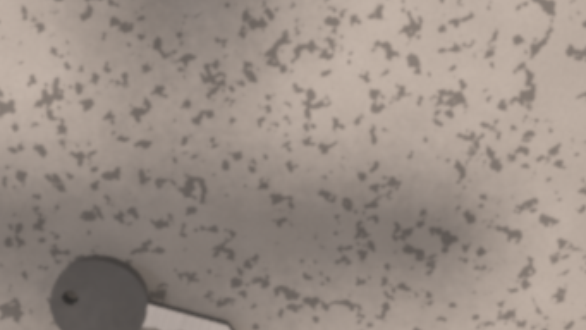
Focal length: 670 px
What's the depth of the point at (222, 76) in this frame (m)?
Around 0.152 m.
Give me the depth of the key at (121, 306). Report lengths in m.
Around 0.162 m.
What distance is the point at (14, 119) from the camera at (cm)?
Around 15.1 cm.
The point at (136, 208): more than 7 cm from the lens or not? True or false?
True.
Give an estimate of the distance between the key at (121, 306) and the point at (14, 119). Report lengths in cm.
Around 5.2 cm.
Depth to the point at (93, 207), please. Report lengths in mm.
Around 158 mm.
